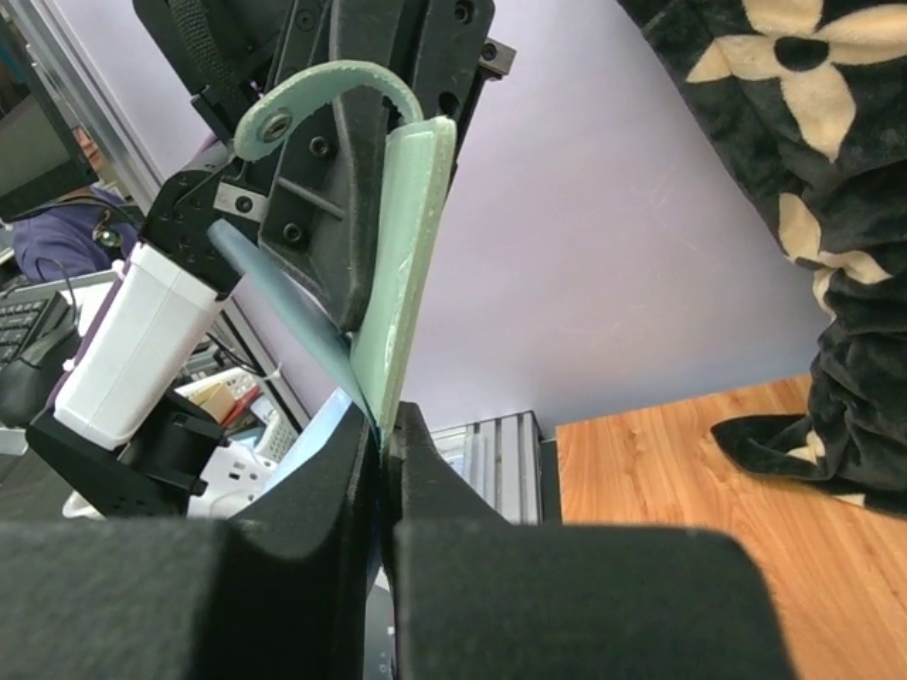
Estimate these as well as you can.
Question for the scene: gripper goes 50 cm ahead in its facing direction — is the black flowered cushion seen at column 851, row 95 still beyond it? No.
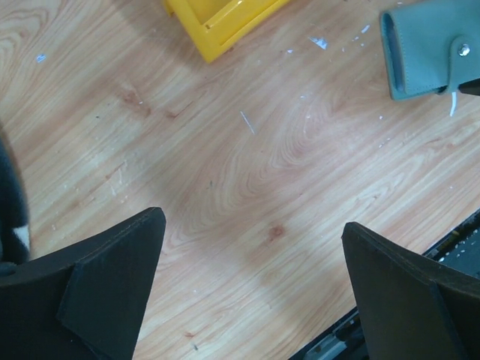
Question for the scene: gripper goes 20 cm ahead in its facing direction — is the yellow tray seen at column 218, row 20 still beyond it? No.
